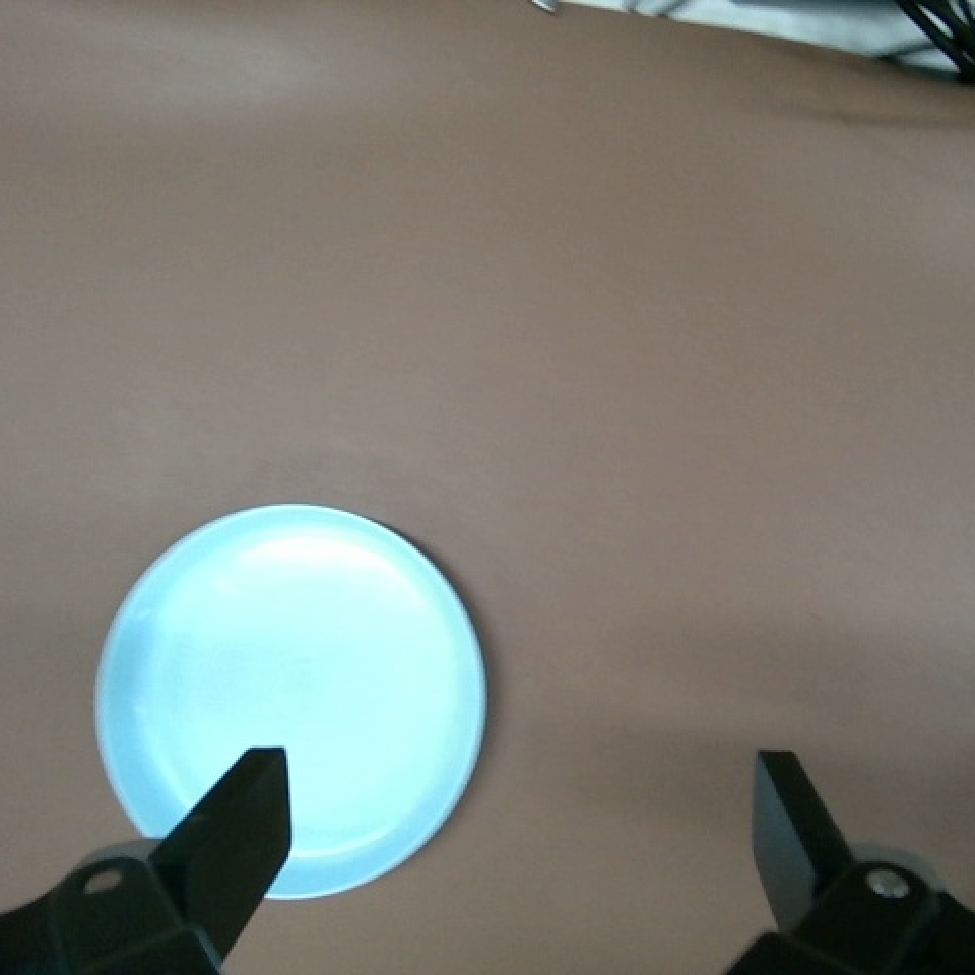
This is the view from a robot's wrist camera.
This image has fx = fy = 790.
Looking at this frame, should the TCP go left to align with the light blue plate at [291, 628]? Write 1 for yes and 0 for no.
1
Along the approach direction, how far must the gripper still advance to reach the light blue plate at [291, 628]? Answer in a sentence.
Looking down the gripper's axis, the fingertips are behind the light blue plate at [291, 628] by 22.3 cm.
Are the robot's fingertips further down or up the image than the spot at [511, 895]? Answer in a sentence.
The robot's fingertips are further up in the image.
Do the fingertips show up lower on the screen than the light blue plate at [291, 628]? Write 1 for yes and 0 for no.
1.
